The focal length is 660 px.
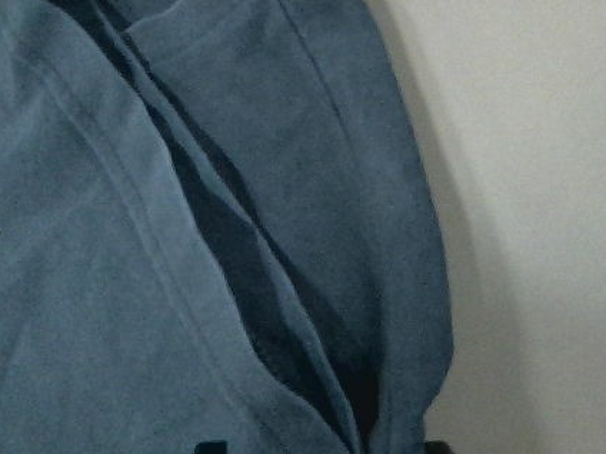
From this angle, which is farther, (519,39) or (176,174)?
(176,174)

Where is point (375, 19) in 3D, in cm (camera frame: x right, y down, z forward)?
(1.9, -5.4, 17.5)

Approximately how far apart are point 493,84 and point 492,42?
1.1 cm

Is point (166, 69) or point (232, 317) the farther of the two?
point (166, 69)

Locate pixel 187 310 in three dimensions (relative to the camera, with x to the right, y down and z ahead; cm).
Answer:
(-3.1, 2.2, 17.6)

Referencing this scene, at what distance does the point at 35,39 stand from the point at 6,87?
0.022 meters

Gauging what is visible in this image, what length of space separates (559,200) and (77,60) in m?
0.142

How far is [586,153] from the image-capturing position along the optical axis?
0.504 ft

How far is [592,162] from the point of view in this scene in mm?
153

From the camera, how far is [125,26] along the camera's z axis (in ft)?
0.668

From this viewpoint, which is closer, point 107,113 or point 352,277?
point 352,277

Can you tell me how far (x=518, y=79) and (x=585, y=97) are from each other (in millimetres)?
16

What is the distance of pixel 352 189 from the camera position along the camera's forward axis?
169 millimetres

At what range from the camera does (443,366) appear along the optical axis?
0.157m

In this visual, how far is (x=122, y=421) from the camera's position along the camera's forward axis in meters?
0.189

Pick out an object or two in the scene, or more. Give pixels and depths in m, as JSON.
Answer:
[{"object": "garment", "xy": [27, 256], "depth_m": 0.206}]

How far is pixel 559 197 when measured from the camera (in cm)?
15.6

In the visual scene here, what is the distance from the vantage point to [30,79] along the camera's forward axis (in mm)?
207
